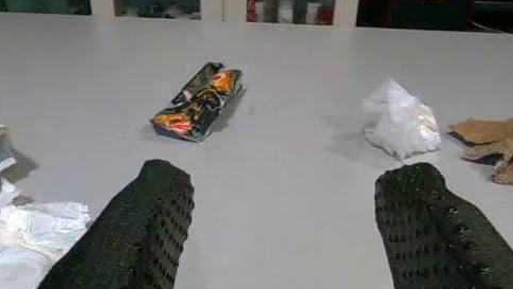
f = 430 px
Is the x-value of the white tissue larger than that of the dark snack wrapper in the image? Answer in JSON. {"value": "yes"}
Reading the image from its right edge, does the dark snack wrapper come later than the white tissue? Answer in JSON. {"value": "yes"}
